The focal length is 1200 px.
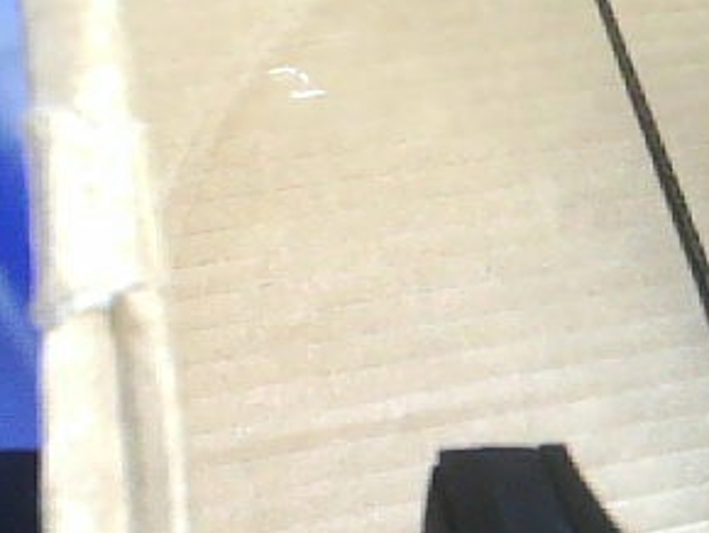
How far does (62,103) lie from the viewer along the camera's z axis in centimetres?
10.2

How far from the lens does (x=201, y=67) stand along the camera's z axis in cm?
30.0

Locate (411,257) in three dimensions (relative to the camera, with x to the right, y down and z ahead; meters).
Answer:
(0.014, -0.002, 0.296)

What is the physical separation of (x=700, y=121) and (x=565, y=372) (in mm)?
82

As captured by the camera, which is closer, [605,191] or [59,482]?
[59,482]

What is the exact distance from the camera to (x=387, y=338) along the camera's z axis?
0.29 meters

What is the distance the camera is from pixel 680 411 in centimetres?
29.6

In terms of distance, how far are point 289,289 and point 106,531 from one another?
0.20m

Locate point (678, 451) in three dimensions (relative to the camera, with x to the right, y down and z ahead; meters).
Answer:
(0.074, 0.042, 0.292)

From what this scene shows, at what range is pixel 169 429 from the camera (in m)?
0.09

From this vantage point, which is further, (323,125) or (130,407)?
(323,125)

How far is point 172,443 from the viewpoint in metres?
0.09

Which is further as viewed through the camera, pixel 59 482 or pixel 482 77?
pixel 482 77

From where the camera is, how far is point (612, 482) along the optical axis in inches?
11.23

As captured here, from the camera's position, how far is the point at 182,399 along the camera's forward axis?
27.2 cm

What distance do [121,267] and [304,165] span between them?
202 mm

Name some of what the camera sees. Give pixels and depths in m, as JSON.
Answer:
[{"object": "empty carton", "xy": [465, 182], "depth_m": 0.306}]

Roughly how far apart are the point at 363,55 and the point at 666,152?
0.08m
